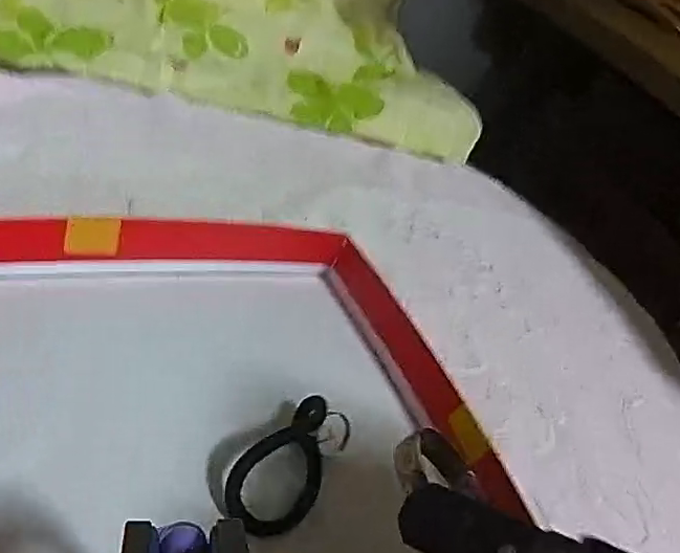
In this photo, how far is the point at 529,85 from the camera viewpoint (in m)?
1.042

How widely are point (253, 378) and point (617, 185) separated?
857 millimetres

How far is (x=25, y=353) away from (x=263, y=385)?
9.9 cm

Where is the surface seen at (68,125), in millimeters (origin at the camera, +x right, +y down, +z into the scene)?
(-175, -107, 397)

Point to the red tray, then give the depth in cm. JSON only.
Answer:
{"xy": [369, 294], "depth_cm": 32.8}

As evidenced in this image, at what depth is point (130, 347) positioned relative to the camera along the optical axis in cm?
24.7

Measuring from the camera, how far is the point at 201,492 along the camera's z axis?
21.1 centimetres

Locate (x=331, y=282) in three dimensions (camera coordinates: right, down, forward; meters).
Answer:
(-0.004, 0.003, 0.346)

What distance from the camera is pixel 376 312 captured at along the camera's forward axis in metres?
0.324

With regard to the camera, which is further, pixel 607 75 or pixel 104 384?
pixel 607 75

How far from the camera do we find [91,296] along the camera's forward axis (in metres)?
0.259

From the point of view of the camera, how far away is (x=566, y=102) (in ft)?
3.455

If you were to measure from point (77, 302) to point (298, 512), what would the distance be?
0.415ft

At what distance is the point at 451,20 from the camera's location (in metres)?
0.969

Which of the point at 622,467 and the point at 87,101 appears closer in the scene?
the point at 622,467

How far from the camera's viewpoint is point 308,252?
0.338 m

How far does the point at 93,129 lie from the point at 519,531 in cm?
36.8

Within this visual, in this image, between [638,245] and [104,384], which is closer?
[104,384]
